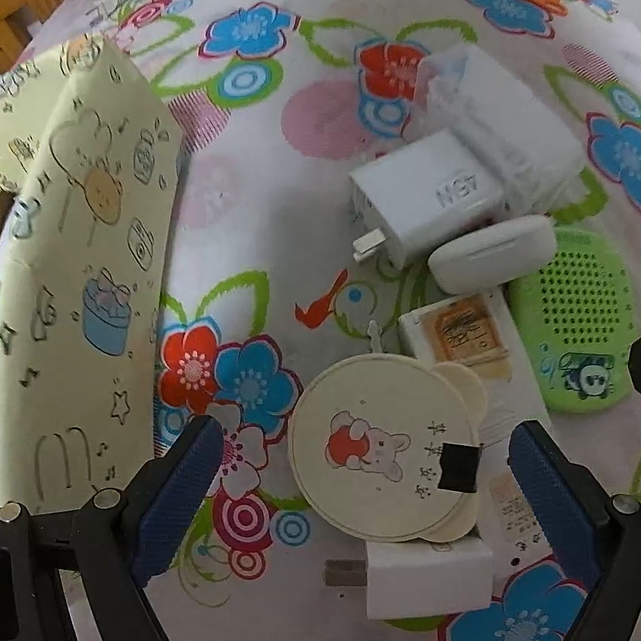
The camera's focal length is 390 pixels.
Query: Would the gripper, opening to 5 cm, be wide enough for the white earbud case at 490,254?
Result: Yes.
Query: When the white charger at 424,194 is moved to the yellow cartoon-print bin at 45,283, does it go right or left in the photo?
Result: Left.
Query: As seen in the frame, should the round cream bear disc at 379,451 be carried up or down to reach the yellow cartoon-print bin at 45,283?
Result: Up.
Query: Which way must the white earbud case at 490,254 move to reach the yellow cartoon-print bin at 45,283, left or right?
Result: Left.
Query: Pick the yellow cartoon-print bin at 45,283 as your reference: is the round cream bear disc at 379,451 to the left or to the right in the frame?
Result: Right.
Query: The white charger at 424,194 won't move. To reach it, does the round cream bear disc at 379,451 go up or down in the image?
Result: Up.
Query: Is the yellow cartoon-print bin at 45,283 supposed to come closer to the camera or go farther from the camera to get to the white charger at 424,194?
Result: Farther.
Query: In camera depth, does carrying the round cream bear disc at 379,451 to the yellow cartoon-print bin at 45,283 take it farther from the lens or closer to the lens?
Result: Closer.
